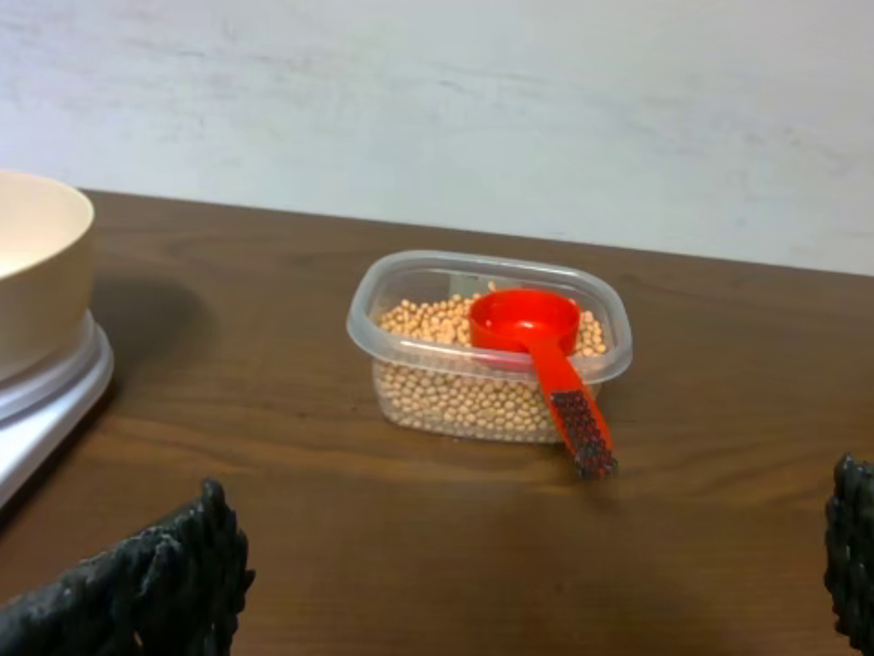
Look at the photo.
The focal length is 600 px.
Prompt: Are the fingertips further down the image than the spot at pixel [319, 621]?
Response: No.

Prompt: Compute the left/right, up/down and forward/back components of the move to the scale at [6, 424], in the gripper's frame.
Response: The hand-frame displacement from the fingertips to the scale at [6, 424] is 0.245 metres left, 0.089 metres down and 0.161 metres forward.

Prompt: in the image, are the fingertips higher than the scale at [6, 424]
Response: No.

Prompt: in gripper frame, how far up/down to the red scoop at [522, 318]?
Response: In the gripper frame, the vertical correction needed to align with the red scoop at [522, 318] is 0.075 metres down.

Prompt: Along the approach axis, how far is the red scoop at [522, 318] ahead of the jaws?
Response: Along the tool axis, the red scoop at [522, 318] sits beyond the tool tip by 0.257 metres.

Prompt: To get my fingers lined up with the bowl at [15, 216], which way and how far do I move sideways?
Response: Centering the tool tip on the bowl at [15, 216] calls for a sideways translation of 0.291 metres left.

